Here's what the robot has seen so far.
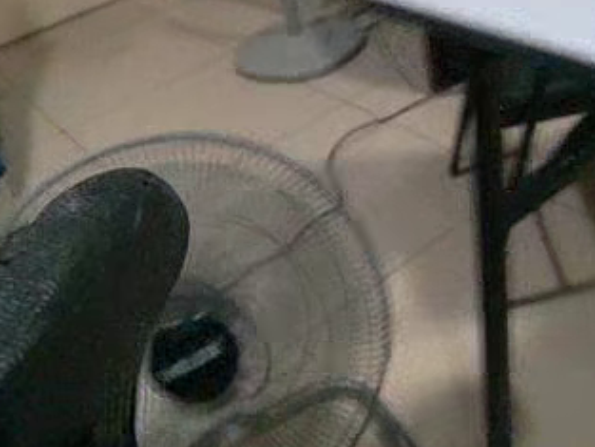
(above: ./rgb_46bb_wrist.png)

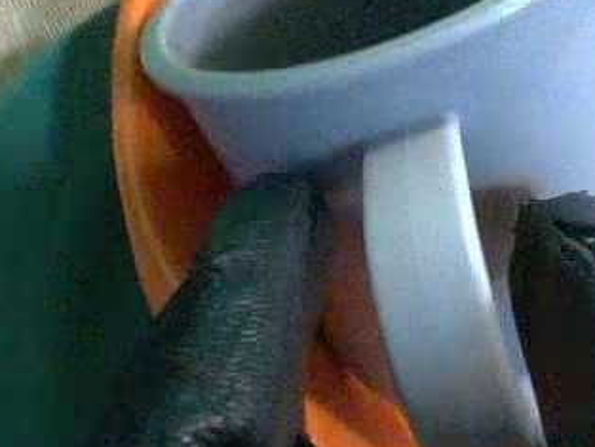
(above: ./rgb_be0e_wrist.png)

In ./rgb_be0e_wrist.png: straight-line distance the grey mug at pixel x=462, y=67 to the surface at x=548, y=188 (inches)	1.0
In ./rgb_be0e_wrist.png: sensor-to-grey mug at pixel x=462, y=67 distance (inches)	3.5
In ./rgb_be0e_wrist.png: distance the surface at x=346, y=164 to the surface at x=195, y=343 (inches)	1.5
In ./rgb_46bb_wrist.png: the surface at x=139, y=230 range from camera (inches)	3.6
